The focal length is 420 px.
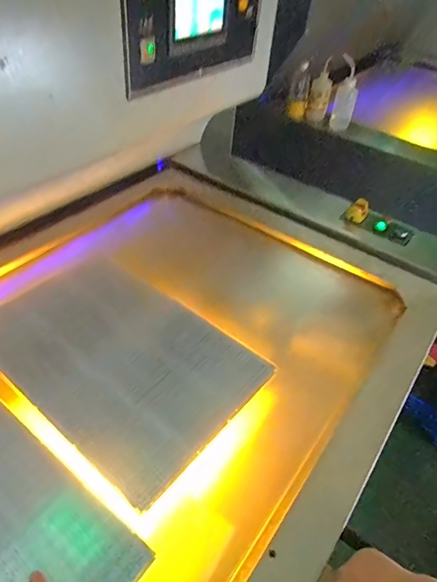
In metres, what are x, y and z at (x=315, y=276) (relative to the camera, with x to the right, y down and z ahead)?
(0.254, -0.039, 1.096)

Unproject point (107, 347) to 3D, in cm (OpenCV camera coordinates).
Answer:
(-22.6, 11.5, 84.8)

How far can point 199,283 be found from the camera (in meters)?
1.292

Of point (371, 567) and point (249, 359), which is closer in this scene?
point (371, 567)

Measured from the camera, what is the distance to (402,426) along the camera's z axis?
179.5 centimetres

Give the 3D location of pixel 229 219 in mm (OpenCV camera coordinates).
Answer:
(31, -201, 1166)

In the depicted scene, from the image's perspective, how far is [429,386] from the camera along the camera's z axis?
66.34 inches

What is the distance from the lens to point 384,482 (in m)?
1.876

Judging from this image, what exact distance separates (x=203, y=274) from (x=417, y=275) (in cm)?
59.3

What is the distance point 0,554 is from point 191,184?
942 millimetres

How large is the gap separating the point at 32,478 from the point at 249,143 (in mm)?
1236

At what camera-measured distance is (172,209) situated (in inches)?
47.76

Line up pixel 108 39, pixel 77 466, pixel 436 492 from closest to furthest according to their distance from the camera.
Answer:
pixel 77 466 → pixel 108 39 → pixel 436 492

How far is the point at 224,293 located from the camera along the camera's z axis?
1.278 meters

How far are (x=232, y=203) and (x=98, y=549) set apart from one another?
89.0 centimetres

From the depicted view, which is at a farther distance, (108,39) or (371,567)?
(108,39)

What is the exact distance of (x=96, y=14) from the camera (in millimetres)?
774

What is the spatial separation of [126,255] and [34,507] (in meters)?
0.798

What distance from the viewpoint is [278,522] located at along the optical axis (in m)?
0.598

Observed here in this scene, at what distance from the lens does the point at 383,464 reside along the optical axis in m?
1.875

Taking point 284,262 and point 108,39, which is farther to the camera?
point 284,262

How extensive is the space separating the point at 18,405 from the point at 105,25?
710mm

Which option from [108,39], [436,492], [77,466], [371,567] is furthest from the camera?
[436,492]
